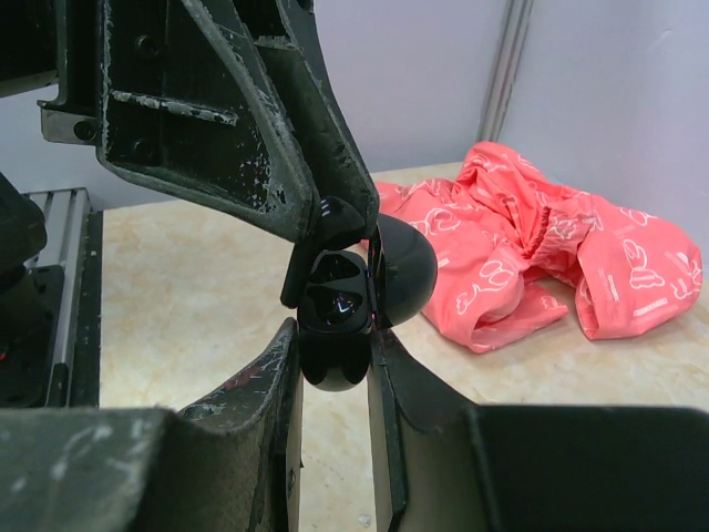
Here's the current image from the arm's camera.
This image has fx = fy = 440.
I want the depth gap: how far behind the spot at pixel (408, 413) is the spot at pixel (430, 115)? A rough figure will do. Tell me briefly.
Approximately 744 mm.
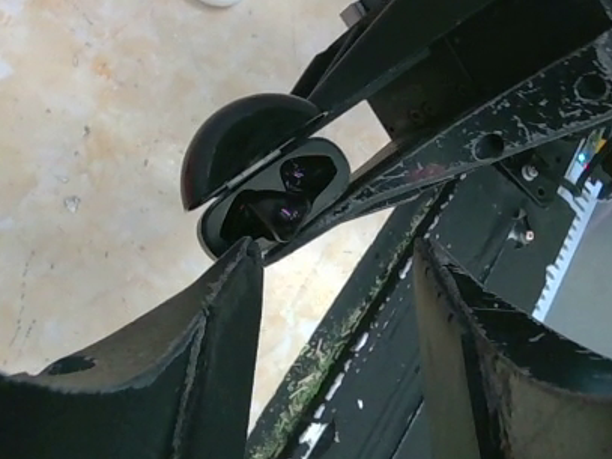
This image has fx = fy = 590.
I want the depth gap: how far behind the spot at pixel (309, 89) is the spot at pixel (287, 429)? A rough figure will do. Tell me briefly.
Approximately 163 mm.
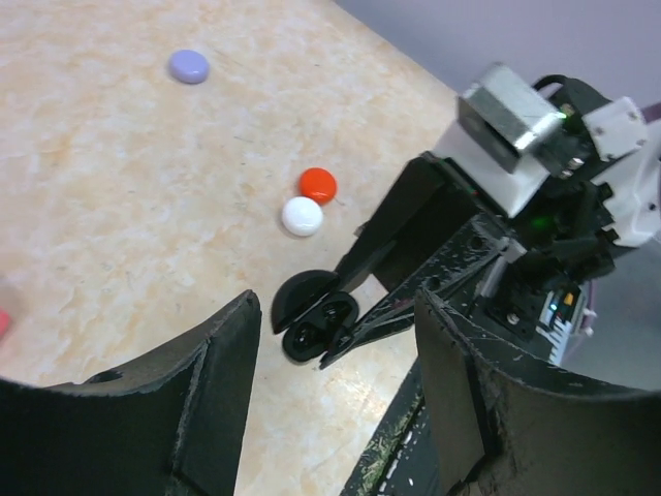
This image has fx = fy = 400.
I want the depth gap: how far behind the spot at pixel (500, 410) is the spot at pixel (491, 292)? A rough figure will do. Tell me briefly.
Approximately 447 mm.
